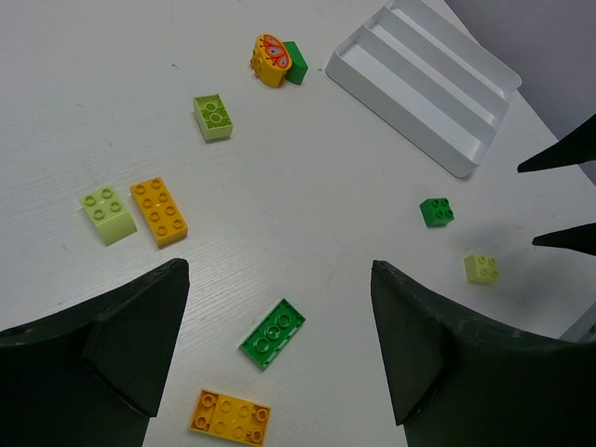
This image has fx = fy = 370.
To check whether a tray fits between them, you run a ruler from the flat green brick @ column 273, row 333 toward the lime brick @ column 108, row 214. Which way in the picture does it point, left or right? left
If a pointer moved straight across the picture from right to left, would it pass the lime brick @ column 108, row 214 before the flat green brick @ column 273, row 333? no
